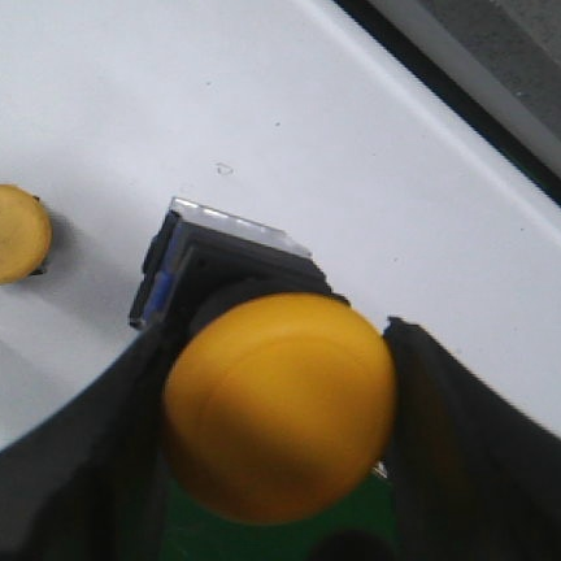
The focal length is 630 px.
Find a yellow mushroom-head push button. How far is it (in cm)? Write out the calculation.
Position in the image: (279, 395)
Endpoints: (164, 408), (395, 408)
Apparent span = 395 - 164 = 231 px
Physical span: about 3.9 cm
Distance from the camera = focal length * physical span / apparent span = 630 * 3.9 / 231 = 10.6 cm
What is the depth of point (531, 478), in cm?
7.0
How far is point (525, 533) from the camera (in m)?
0.066
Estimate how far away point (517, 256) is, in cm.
40.6
